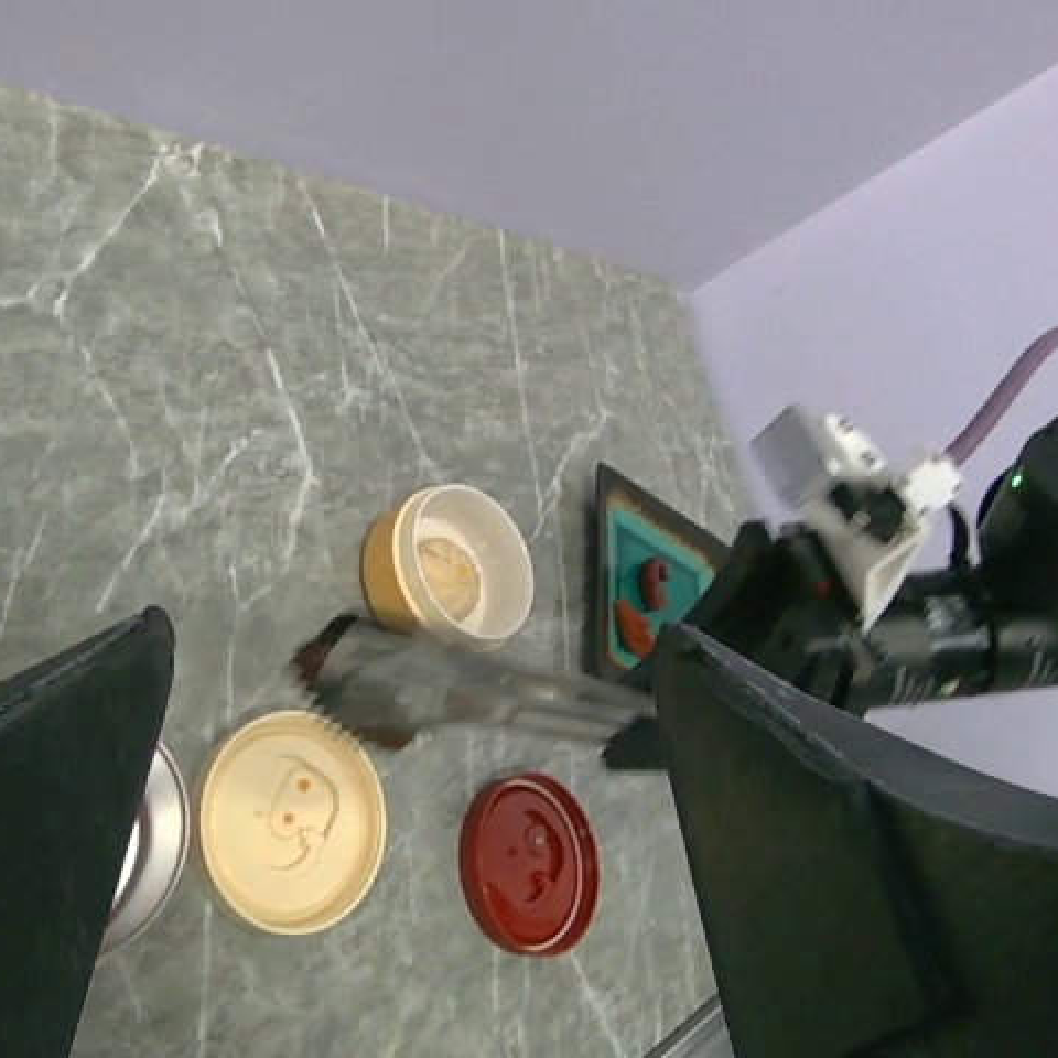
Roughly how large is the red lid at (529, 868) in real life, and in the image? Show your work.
Physical size ≈ 11.3 cm
Edges: (529, 774), (529, 953)
Apparent size = 953 − 774 = 179 px
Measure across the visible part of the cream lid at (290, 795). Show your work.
Physical size ≈ 11.6 cm
Edges: (290, 710), (290, 933)
Apparent size = 933 − 710 = 223 px
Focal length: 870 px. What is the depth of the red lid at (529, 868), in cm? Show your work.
Distance from the camera = focal length × physical size ÷ apparent size = 870 × 11.3 ÷ 179 = 54.9 cm
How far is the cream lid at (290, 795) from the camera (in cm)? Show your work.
Distance from the camera = focal length × physical size ÷ apparent size = 870 × 11.6 ÷ 223 = 45.3 cm
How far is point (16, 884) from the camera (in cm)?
9.8
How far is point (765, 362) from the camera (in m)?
1.054
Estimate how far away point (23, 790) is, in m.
0.098
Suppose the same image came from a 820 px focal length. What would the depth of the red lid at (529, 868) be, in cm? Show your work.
Distance from the camera = focal length × physical size ÷ apparent size = 820 × 11.3 ÷ 179 = 51.8 cm
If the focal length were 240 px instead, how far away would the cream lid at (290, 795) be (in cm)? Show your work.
Distance from the camera = focal length × physical size ÷ apparent size = 240 × 11.6 ÷ 223 = 12.5 cm
